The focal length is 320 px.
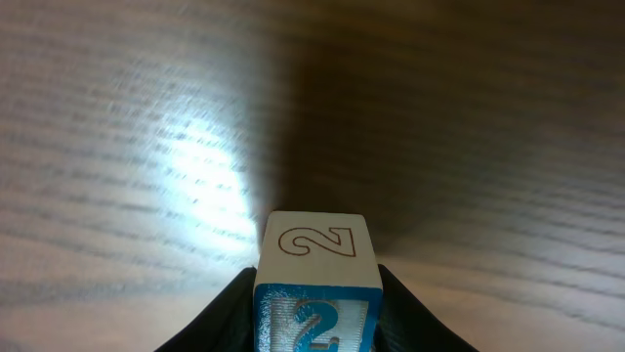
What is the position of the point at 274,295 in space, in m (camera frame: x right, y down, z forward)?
(-0.008, 0.027, 0.071)

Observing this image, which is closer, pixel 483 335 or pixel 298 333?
pixel 298 333

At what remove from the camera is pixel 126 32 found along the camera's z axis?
0.077m

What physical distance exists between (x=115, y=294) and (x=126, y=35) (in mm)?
89

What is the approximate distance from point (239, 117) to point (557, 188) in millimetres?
96

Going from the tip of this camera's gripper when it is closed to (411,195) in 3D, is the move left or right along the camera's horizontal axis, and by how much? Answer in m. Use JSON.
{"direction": "right", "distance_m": 0.031}

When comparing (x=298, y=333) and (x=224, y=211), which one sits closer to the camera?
(x=298, y=333)

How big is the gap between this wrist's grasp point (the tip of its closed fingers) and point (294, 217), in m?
0.022

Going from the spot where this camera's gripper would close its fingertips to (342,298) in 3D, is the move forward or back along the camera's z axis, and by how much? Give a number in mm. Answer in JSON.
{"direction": "back", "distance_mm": 23}

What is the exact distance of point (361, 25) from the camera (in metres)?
0.076

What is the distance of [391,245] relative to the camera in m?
0.104

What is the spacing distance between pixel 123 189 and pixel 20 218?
0.123 ft

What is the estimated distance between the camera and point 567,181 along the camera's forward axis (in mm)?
94

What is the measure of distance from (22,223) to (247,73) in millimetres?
89

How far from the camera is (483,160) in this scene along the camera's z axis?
9.1 centimetres

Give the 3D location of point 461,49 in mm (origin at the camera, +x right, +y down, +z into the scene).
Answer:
(38, -31, 78)

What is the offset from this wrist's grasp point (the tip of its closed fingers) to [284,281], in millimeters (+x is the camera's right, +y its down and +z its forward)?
(-5, -11, -24)

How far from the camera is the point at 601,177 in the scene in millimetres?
93

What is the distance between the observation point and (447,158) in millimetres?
91

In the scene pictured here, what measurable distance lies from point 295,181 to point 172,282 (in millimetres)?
59

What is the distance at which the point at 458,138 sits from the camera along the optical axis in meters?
0.088

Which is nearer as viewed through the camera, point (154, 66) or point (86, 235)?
point (154, 66)

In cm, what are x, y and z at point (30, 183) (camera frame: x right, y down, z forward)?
(-8.4, 0.3, 9.4)

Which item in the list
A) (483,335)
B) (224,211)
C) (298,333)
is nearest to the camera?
(298,333)

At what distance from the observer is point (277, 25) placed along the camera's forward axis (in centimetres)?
7.6

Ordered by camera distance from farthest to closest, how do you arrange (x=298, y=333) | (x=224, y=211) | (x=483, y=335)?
(x=483, y=335), (x=224, y=211), (x=298, y=333)

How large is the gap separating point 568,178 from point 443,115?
0.045 m
